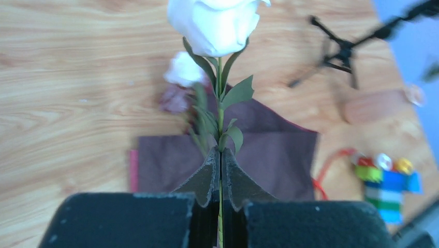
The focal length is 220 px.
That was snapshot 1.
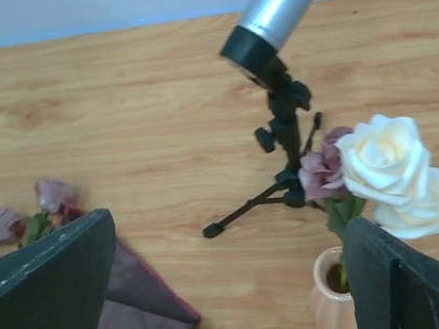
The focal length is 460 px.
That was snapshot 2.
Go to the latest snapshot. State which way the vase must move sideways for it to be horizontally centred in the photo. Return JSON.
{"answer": "left"}

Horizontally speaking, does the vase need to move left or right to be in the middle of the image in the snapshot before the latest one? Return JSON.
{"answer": "left"}

